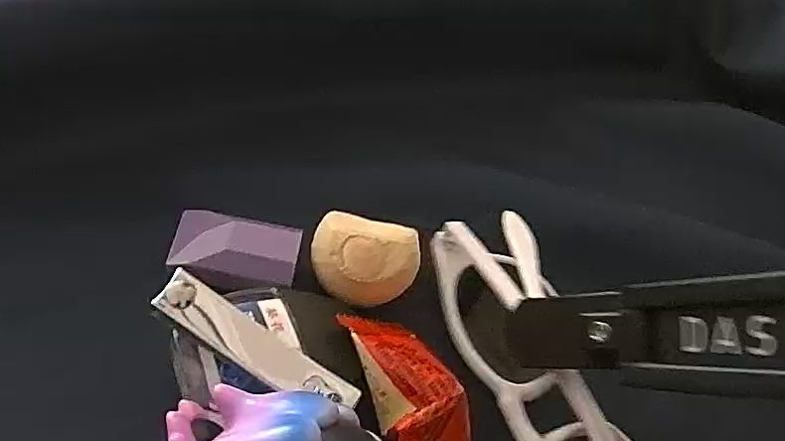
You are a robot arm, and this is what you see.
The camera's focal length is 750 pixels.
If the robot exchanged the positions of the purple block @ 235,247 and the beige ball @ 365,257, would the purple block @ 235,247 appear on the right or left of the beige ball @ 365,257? right
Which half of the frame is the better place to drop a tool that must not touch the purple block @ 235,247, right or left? right
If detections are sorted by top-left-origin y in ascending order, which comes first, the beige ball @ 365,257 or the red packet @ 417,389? the beige ball
